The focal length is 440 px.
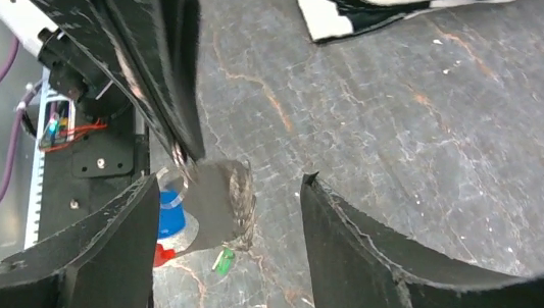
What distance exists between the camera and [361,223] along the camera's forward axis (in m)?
0.103

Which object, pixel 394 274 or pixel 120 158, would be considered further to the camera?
pixel 120 158

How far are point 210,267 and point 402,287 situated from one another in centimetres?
40.8

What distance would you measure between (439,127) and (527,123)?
106 millimetres

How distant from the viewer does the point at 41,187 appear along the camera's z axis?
0.471 m

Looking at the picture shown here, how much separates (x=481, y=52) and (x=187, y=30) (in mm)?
498

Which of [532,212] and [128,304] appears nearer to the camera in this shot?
[128,304]

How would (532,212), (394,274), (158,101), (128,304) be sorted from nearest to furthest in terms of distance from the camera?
(394,274) < (128,304) < (158,101) < (532,212)

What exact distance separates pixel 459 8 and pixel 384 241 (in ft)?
2.013

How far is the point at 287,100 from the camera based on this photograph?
540 millimetres

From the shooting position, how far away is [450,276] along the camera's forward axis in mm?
70

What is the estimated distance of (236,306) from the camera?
43.9 cm

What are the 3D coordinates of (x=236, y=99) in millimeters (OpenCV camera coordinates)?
(-45, -67, 536)

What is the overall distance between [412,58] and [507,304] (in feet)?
1.874

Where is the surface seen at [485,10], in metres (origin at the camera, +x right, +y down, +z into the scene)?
(0.290, -0.196, 0.618)

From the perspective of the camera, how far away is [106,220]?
10.0 cm

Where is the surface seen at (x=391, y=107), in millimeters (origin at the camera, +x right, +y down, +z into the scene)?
(143, -57, 544)

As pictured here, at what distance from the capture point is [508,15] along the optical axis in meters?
0.616

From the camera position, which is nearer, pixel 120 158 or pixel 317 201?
pixel 317 201

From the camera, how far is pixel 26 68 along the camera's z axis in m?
0.534

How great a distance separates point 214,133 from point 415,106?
245mm

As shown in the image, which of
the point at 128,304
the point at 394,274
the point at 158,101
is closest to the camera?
the point at 394,274

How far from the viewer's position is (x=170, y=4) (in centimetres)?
18.4
